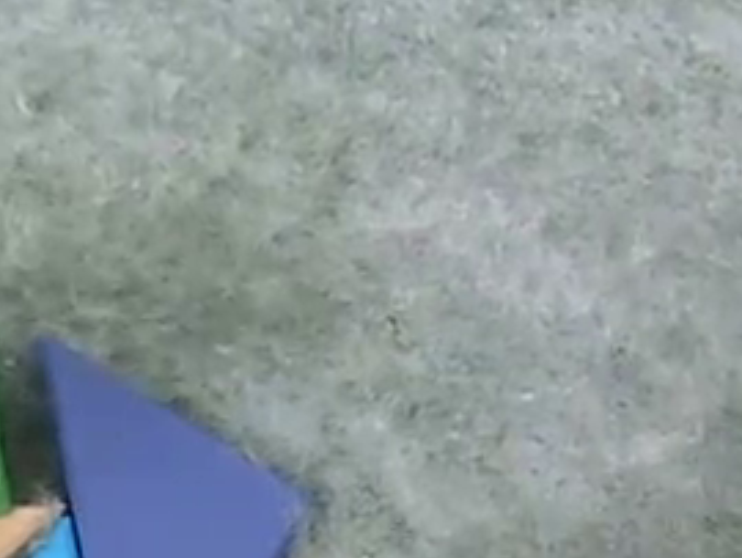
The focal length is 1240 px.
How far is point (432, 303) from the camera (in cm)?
20.9
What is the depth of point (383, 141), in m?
0.218
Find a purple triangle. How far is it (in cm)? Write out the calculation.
Location: (182, 520)
Endpoints: (80, 542), (298, 497)
Apparent size = √((298 - 80)² + (542 - 497)²) = 223 px
Real size ≈ 3.1 cm
Depth = focal length · real size / apparent size = 1240 · 3.1 / 223 = 17.2 cm
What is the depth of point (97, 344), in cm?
19.5
